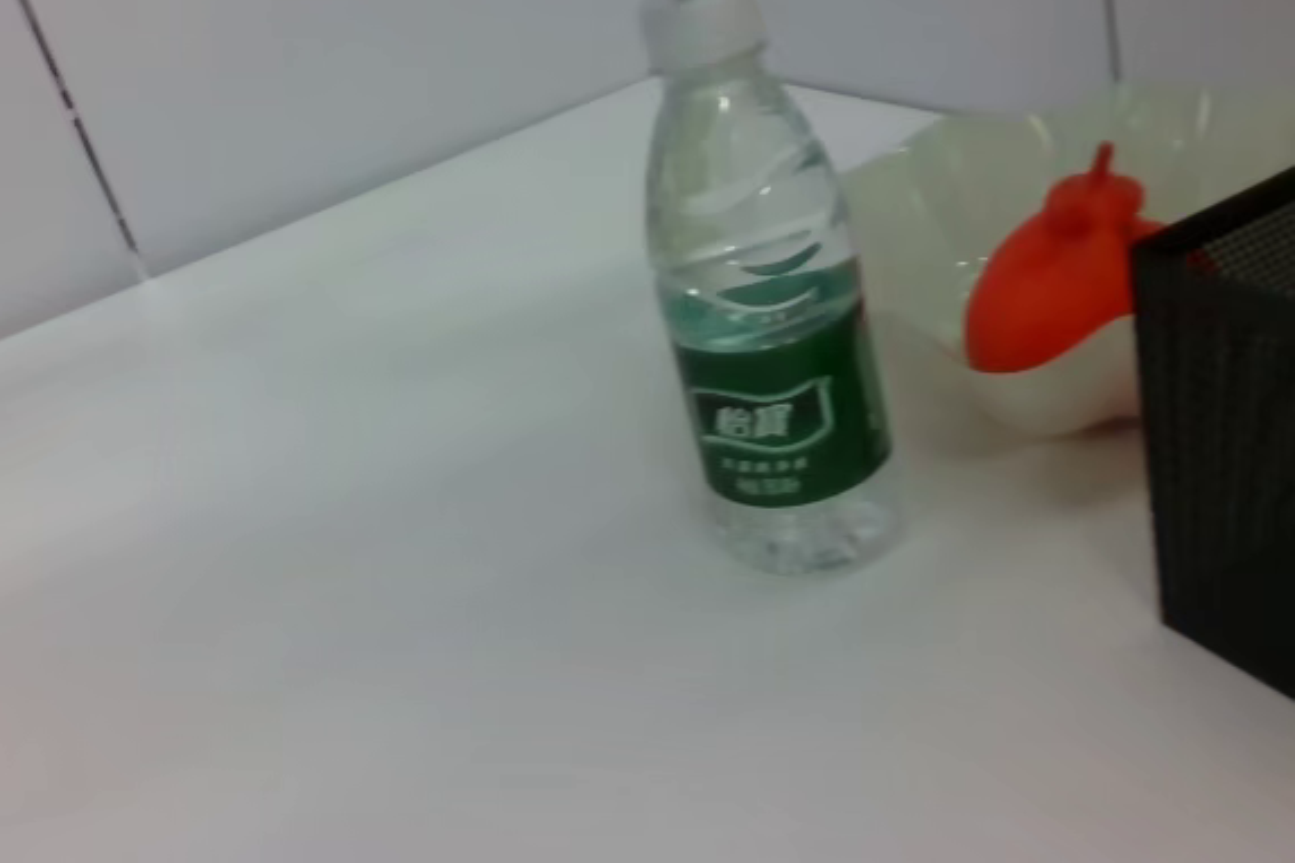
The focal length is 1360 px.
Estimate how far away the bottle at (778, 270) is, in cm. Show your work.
Physical span ≈ 5.7 cm
Edge pixels: (658, 296), (854, 255)
Span in the image = sqrt((854 - 658)^2 + (296 - 255)^2) = 200 px
Depth = focal length * physical span / span in the image = 1360 * 5.7 / 200 = 38.8 cm
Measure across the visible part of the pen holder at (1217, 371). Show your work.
Physical span ≈ 11.3 cm
Edge pixels: (1213, 206), (1213, 651)
Span in the image = 651 - 206 = 445 px
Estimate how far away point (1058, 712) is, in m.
0.347
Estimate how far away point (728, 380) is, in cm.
39.5
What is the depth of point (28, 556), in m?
0.574
